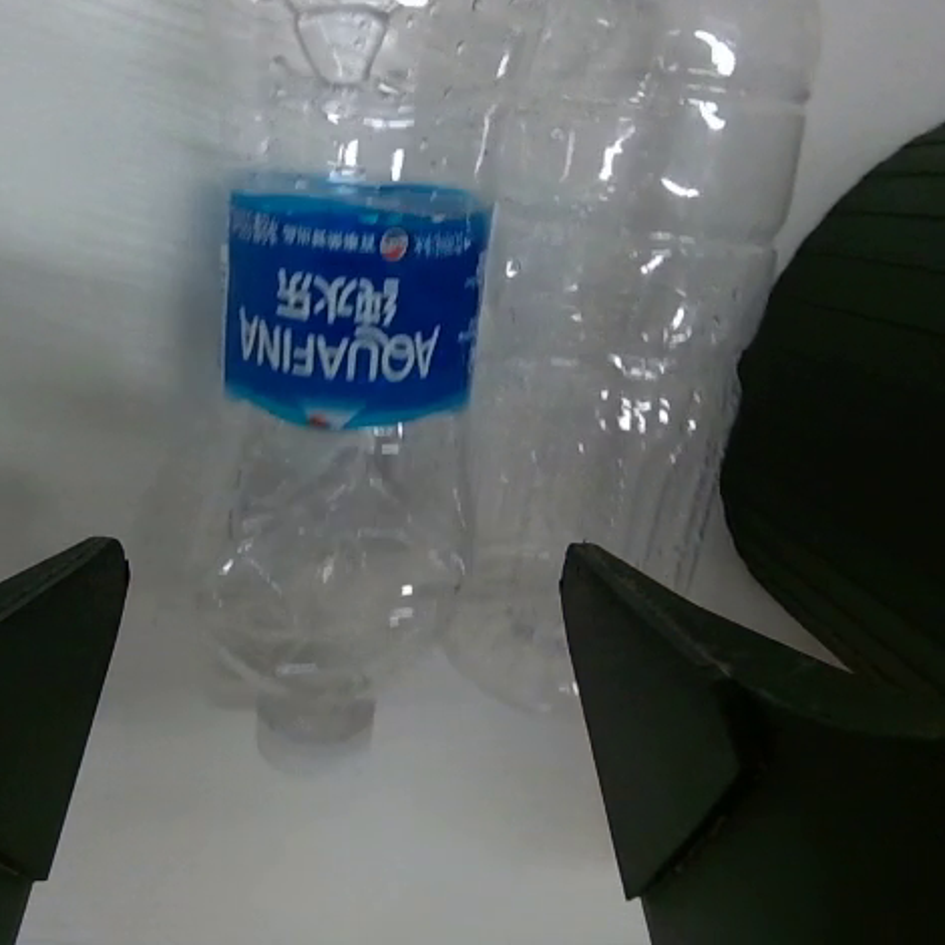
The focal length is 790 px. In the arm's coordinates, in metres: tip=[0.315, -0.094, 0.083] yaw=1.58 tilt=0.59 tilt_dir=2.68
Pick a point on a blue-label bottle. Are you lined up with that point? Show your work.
Blue-label bottle: at (352, 362)
Going straight down, the gripper lands at: (274, 441)
Error right in the image: about 0.006 m
Error up in the image: about 0.035 m
Image right, in the arm's axes = (cos(yaw), sin(yaw)) = (cos(1.58), sin(1.58)) = (-0.009, 1.000)
Image up, in the arm's axes = (-sin(yaw), cos(yaw)) = (-1.000, -0.009)
Move = error right * image right + error up * image up = 0.006 * (-0.009, 1.000) + 0.035 * (-1.000, -0.009) = (-0.035, 0.006) m
Goal = tip + move = (0.315, -0.094) + (-0.035, 0.006) = (0.280, -0.088) m
Length of the move = sqrt((-0.035)^2 + 0.006^2) = 0.036 m
Lined up (within 0.02 m)? 0.036 >= 0.02, so no
